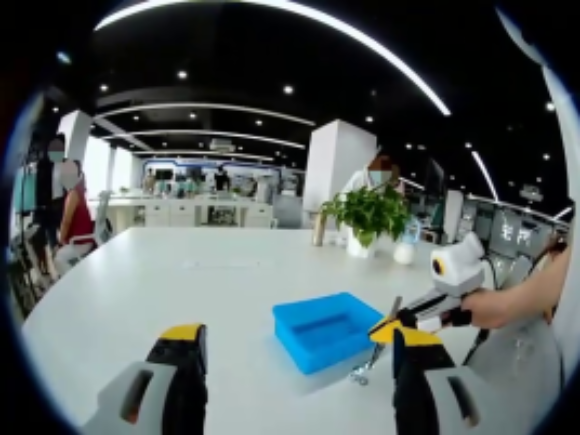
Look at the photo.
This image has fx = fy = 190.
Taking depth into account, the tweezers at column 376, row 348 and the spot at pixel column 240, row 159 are 211.8 inches apart.
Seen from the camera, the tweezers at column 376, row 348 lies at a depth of 9.0 inches.
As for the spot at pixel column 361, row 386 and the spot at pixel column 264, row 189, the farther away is the spot at pixel column 264, row 189.
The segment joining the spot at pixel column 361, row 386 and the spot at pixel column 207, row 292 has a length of 14.7 inches.
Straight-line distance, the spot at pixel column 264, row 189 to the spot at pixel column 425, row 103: 119.1 inches.
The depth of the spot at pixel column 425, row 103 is 69.8 inches.
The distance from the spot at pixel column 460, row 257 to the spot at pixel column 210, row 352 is 15.1 inches.
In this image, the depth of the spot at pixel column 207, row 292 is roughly 15.6 inches.
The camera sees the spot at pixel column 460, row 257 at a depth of 7.3 inches.
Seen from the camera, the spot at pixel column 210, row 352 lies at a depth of 9.1 inches.
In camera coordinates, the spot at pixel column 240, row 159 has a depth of 187.9 inches.
